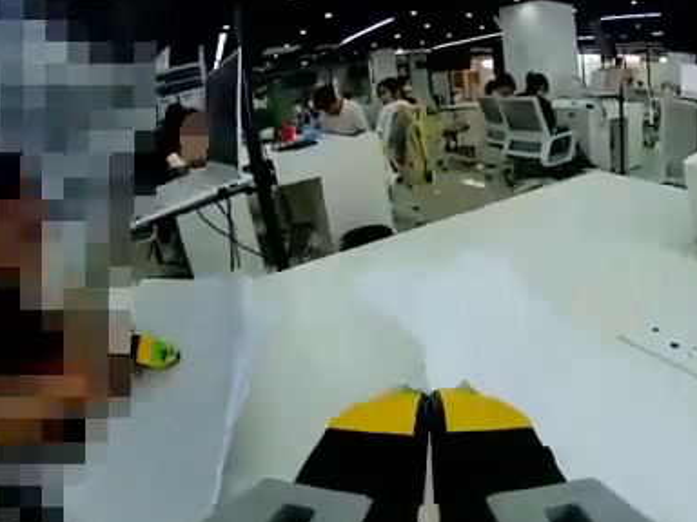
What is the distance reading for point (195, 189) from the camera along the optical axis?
2.405ft

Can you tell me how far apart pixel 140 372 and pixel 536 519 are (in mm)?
358

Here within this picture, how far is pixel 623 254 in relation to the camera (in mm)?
465

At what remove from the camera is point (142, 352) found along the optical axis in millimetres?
307

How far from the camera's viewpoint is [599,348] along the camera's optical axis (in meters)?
0.32

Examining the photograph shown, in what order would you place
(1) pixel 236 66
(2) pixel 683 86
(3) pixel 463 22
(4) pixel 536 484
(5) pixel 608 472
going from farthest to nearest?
(3) pixel 463 22 → (2) pixel 683 86 → (1) pixel 236 66 → (5) pixel 608 472 → (4) pixel 536 484

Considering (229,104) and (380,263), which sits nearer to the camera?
(380,263)

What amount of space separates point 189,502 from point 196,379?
111mm

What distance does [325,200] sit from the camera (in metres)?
2.09

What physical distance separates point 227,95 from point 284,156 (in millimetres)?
1276

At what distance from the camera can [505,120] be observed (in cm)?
288.0

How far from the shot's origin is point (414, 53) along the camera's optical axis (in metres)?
4.67

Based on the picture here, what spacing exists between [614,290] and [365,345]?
1.043ft

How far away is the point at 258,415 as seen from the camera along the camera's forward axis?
0.35 m

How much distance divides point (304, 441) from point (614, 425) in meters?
0.26

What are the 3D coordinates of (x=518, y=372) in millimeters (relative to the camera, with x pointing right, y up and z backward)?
(157, -111, -329)

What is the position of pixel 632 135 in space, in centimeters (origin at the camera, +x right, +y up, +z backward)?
(293.7, 129.0, -301.4)

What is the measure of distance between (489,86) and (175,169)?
9.359ft

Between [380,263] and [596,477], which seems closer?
[596,477]

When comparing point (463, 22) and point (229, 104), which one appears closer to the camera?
point (229, 104)

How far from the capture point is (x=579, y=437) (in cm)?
24.0

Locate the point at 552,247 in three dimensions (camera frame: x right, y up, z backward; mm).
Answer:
(320, 17, -540)

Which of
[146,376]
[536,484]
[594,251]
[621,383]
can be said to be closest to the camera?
[536,484]
